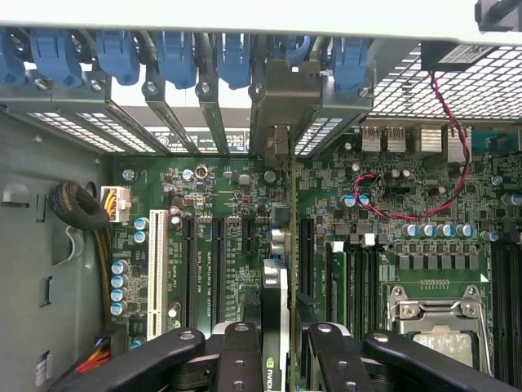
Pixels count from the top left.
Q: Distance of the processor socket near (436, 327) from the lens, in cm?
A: 22.6
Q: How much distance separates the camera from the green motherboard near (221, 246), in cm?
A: 22.7
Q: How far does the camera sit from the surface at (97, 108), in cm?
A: 12.7
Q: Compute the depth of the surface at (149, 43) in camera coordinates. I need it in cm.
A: 11.4
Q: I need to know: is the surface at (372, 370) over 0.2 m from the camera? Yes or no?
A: No
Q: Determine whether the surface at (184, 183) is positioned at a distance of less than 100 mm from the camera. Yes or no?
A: No
